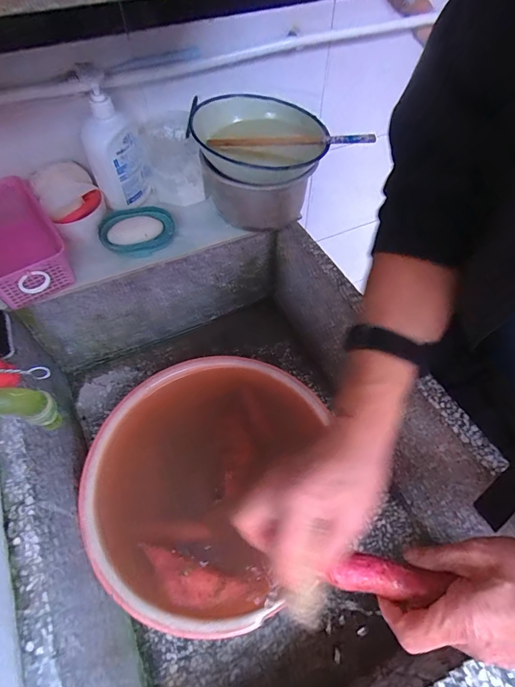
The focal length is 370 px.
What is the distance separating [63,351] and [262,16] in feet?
2.030

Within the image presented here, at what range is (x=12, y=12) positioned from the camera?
12.13 inches

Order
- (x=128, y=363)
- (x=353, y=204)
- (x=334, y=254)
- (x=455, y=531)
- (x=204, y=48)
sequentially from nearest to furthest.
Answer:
(x=455, y=531) < (x=204, y=48) < (x=128, y=363) < (x=353, y=204) < (x=334, y=254)

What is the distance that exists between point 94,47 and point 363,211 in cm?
70.8

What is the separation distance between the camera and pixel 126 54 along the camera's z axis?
0.511 metres

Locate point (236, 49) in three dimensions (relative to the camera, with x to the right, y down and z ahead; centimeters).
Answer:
(-3.2, -44.8, 57.0)

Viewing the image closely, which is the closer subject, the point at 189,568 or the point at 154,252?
the point at 189,568

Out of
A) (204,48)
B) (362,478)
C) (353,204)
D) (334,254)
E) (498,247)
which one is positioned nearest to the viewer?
(362,478)

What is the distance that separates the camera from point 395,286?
31.9 centimetres

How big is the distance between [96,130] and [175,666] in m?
0.713

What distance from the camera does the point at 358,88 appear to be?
720 millimetres

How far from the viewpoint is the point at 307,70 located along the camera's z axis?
645 millimetres

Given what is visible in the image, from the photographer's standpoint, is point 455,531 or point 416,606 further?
point 455,531

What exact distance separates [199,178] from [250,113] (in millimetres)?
121

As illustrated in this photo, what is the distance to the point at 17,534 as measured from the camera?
0.368 m

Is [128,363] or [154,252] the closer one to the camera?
[154,252]

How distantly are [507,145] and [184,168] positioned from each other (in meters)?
0.428

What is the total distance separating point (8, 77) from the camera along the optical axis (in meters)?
0.471

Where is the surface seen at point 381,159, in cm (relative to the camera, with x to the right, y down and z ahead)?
(30.0, -44.5, 90.9)

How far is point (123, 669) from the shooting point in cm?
41.2

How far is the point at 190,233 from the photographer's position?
59.3 cm

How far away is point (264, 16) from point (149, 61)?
0.196 m

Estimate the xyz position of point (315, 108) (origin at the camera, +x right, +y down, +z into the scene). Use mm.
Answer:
(110, -443, 706)
